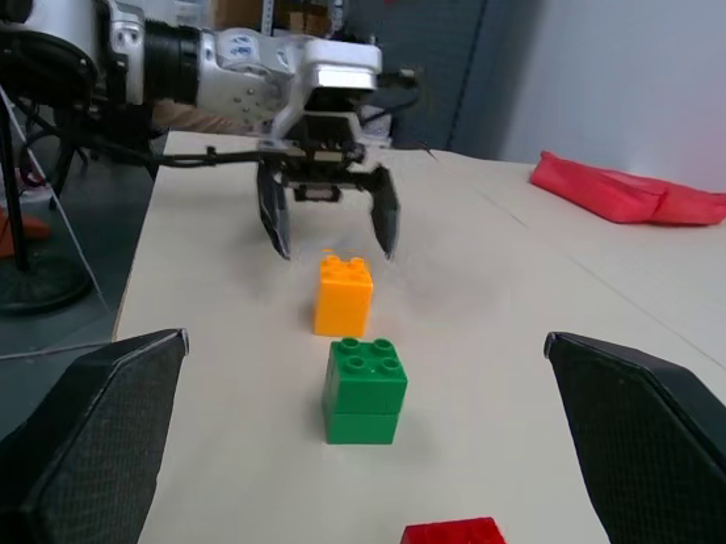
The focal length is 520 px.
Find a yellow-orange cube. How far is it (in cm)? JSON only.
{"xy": [344, 298], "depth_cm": 29.2}
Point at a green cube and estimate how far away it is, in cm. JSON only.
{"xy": [364, 376], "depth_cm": 21.4}
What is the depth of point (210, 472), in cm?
20.7
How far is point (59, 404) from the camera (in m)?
0.065
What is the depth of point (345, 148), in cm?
33.5
